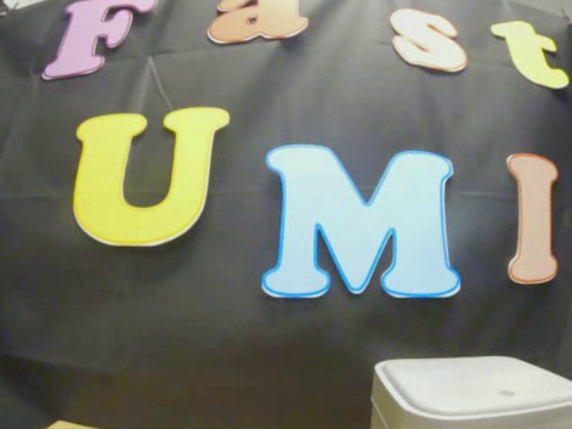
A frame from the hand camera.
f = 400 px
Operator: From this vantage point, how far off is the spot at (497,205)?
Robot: 720 millimeters
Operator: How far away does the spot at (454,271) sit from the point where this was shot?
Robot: 680 millimeters
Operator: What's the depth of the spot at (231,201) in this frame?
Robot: 715 millimeters
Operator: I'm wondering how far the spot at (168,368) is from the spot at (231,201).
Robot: 377 millimeters
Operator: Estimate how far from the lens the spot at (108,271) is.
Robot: 680 millimeters
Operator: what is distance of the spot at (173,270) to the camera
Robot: 683 millimeters
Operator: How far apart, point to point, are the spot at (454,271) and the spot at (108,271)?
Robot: 661 millimeters
